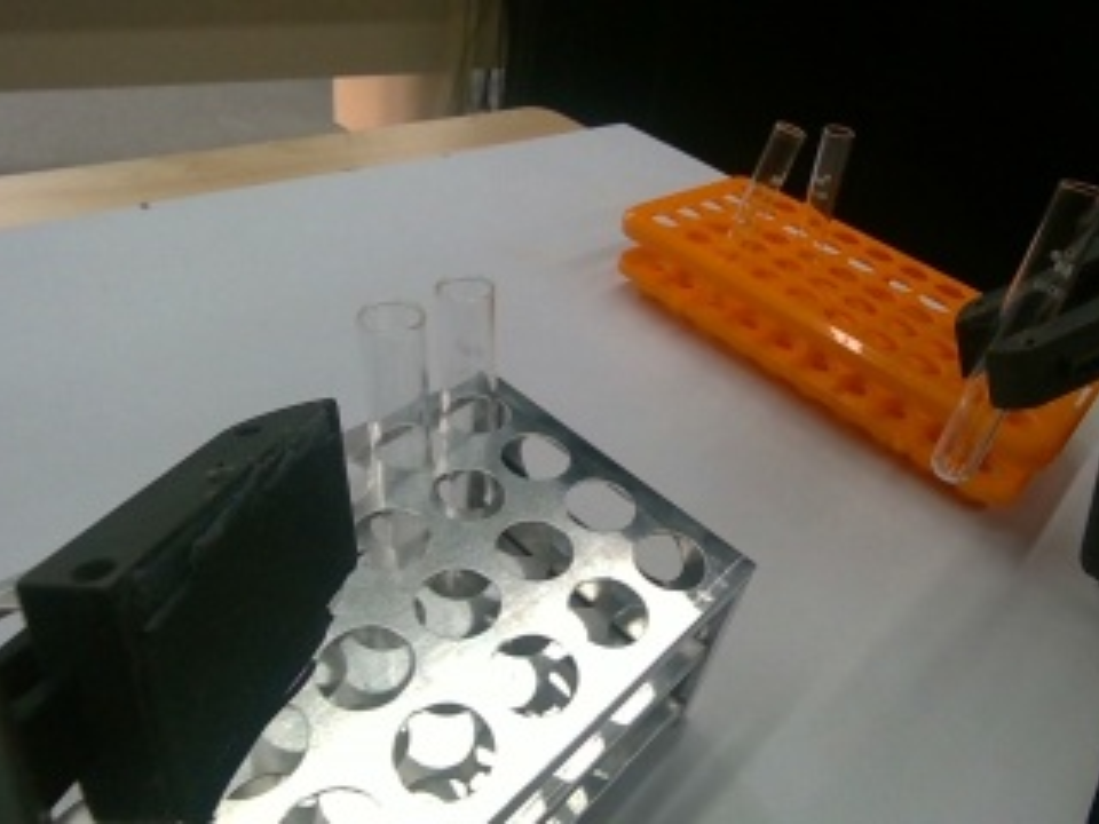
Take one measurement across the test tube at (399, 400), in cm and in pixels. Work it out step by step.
True size ≈ 1.4 cm
Endpoints: (369, 402), (427, 399)
Apparent size = √((427 - 369)² + (402 - 399)²) = 58 px
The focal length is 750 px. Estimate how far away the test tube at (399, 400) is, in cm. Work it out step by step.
Depth = focal length × true size / apparent size = 750 × 1.4 / 58 = 18.1 cm
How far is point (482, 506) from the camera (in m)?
0.187
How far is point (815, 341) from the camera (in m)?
0.353
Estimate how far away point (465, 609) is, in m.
0.163
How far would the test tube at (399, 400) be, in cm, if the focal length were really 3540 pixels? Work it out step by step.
Depth = focal length × true size / apparent size = 3540 × 1.4 / 58 = 85.4 cm
